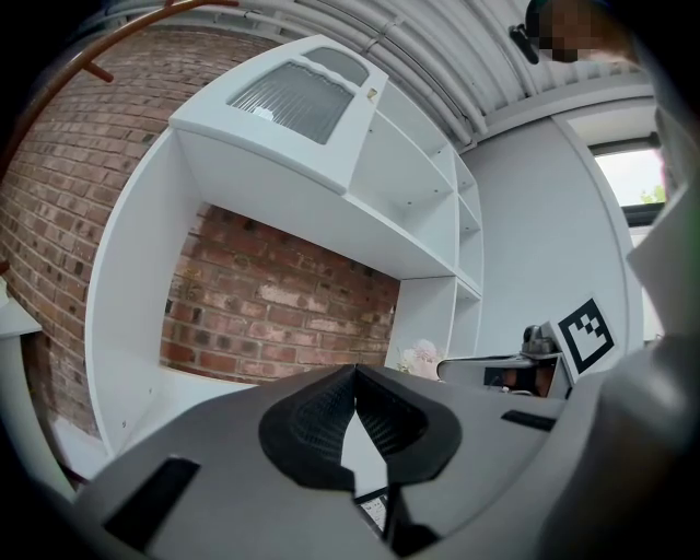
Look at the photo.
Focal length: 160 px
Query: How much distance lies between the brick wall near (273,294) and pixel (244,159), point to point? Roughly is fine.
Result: about 37 centimetres
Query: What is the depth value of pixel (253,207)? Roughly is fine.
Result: about 33 centimetres
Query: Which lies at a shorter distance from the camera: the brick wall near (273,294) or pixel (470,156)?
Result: the brick wall near (273,294)
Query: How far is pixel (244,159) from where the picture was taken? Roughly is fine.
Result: about 19 centimetres
